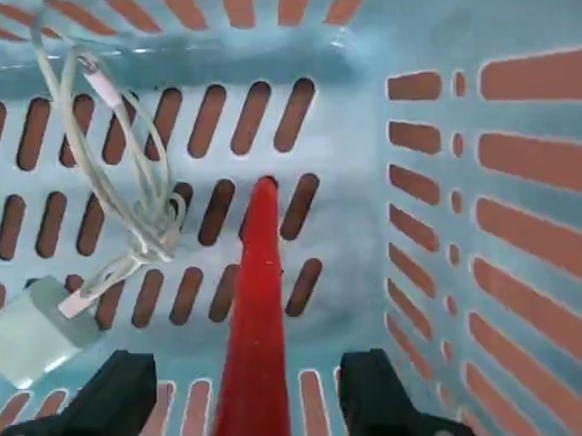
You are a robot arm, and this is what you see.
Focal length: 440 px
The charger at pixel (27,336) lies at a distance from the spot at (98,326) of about 3.5 cm.
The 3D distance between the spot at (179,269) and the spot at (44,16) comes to 13.3 cm.
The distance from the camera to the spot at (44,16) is 16.3 cm.
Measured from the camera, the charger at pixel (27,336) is 22.3 cm away.
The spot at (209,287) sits 24.0 cm from the camera.
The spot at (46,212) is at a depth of 22.4 cm.
